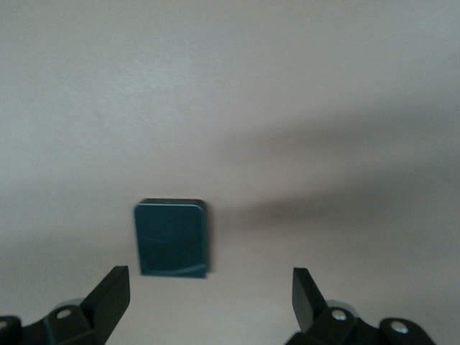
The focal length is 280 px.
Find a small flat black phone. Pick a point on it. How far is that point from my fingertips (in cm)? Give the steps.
Where the fingertips would meet: pixel (213, 274), depth ~ 16.4 cm
Small flat black phone: pixel (172, 238), depth ~ 27.9 cm
Forward = object depth - fingertip depth = 27.9 - 16.4 = 11.5 cm
Right of the fingertips ~ -4.8 cm
Down from the fingertips ~ 0.5 cm
Total distance = sqrt(forward**2 + right**2 + down**2) = sqrt(11.5**2 + (-4.8)**2 + 0.5**2) = 12.5 cm
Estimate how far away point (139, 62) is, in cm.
25.8
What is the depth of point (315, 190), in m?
0.271
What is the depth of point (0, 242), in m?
0.315
